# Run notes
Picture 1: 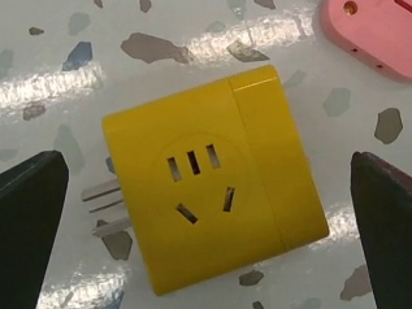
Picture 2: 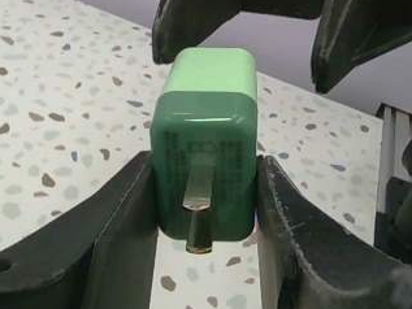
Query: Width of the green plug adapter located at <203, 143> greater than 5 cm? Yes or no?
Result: no
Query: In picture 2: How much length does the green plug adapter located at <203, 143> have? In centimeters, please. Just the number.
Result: 5.8
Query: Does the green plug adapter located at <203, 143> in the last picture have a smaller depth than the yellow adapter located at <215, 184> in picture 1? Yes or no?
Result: yes
